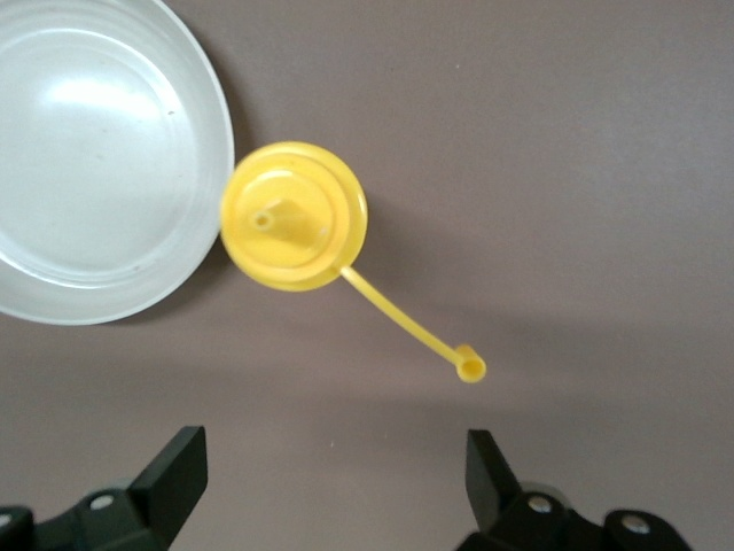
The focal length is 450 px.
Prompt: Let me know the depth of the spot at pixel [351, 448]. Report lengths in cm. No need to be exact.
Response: about 29 cm

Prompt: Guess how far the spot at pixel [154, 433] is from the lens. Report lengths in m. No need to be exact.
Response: about 0.29 m

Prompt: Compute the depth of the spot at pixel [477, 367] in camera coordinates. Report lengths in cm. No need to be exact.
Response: about 15 cm

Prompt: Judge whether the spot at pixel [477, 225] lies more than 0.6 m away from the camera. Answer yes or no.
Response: no

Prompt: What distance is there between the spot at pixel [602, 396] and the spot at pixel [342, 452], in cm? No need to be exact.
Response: about 17 cm

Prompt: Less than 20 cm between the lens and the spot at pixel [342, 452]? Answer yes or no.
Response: no

